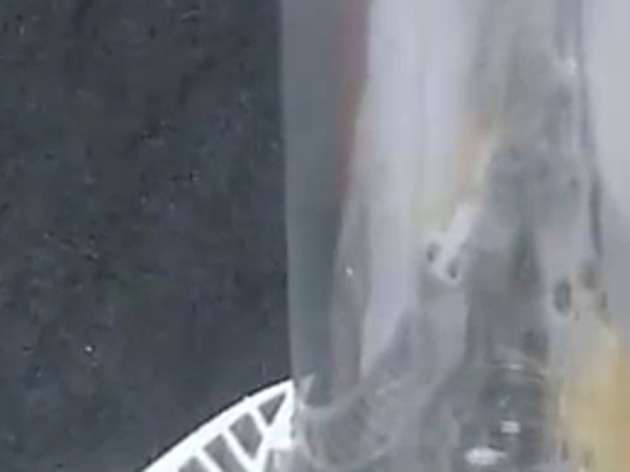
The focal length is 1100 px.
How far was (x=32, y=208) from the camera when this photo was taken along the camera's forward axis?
0.210 meters

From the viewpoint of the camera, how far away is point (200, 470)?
114 mm

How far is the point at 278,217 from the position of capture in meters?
0.204

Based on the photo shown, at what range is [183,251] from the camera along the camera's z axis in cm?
20.6

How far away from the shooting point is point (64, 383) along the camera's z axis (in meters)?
0.207

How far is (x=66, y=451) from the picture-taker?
0.678ft

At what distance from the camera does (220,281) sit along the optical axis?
205mm

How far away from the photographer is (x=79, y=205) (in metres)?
0.209

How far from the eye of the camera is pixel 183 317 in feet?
0.674
